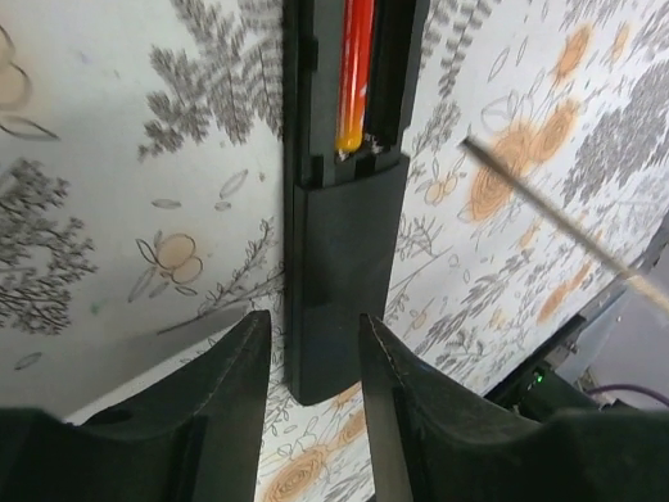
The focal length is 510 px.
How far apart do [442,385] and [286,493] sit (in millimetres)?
187

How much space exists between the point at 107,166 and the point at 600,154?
11.23 inches

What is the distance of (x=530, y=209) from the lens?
270 millimetres

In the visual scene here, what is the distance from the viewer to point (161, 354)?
13.8 cm

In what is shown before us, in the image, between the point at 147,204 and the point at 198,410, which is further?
the point at 147,204

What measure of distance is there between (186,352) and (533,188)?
0.191m

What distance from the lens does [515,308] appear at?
343 millimetres

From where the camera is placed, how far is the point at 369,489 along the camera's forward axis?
0.334m

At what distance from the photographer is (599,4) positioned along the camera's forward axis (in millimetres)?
205

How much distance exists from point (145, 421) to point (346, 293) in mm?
101

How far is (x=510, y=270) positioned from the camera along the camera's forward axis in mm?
297

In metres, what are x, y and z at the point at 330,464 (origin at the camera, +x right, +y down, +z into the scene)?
(-0.002, 0.112, 0.262)

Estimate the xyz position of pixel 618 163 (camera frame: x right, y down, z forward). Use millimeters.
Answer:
(184, -57, 332)

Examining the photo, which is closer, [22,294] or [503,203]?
[22,294]

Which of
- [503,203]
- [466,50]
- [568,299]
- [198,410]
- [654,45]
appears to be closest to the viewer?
[198,410]

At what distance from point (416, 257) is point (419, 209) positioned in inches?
1.00

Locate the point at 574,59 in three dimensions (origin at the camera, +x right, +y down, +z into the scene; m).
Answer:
(0.101, -0.081, 0.216)

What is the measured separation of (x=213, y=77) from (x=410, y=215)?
3.99 inches

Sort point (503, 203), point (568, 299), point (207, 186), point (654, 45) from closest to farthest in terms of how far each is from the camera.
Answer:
point (207, 186)
point (503, 203)
point (654, 45)
point (568, 299)

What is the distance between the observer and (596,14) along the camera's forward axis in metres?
0.208

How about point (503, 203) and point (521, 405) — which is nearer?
point (503, 203)

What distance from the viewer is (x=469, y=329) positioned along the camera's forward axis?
0.301 m

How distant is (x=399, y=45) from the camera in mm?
125
